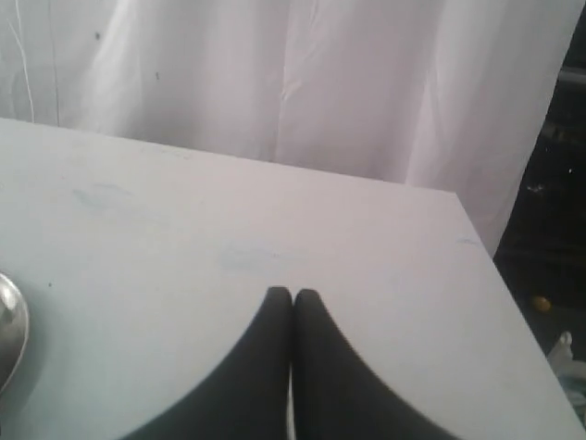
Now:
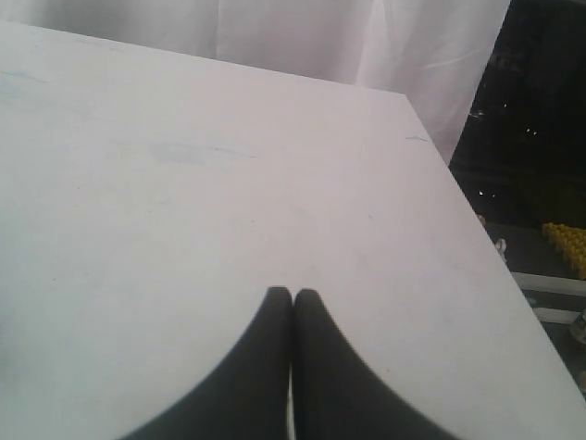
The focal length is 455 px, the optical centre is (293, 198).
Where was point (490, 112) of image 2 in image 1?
[549, 188]
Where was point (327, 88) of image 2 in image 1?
[378, 187]
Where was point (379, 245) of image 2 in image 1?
[431, 360]
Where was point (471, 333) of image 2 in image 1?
out of view
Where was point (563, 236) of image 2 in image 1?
out of view
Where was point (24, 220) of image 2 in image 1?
[110, 330]
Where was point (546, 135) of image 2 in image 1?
out of view
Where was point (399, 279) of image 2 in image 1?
[452, 400]
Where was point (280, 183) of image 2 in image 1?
[334, 291]
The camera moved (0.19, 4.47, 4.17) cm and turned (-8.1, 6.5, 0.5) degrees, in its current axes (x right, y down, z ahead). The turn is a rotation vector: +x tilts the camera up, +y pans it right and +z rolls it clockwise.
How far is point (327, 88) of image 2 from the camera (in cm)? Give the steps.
Same point in image 1: (378, 187)
Lens distortion: small
Without the rotation = (378, 187) rotated by (8.1, -6.5, -0.5) degrees = (326, 122)
Disparity in y = 122 − 88 = 34 px
Pixels from centre = 122 − 198 = -76 px
Depth = (focal length × move down − pixels from centre × move ahead) ÷ disparity = (455 × 4.47 − (-76) × 4.17) ÷ 34 = (2033.85 − (-316.92)) ÷ 34 = 2350.77 ÷ 34 = 69.1 cm
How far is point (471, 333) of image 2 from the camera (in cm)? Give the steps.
Same point in image 1: out of view, so can't triangulate
Depth ≈ 34.8 cm
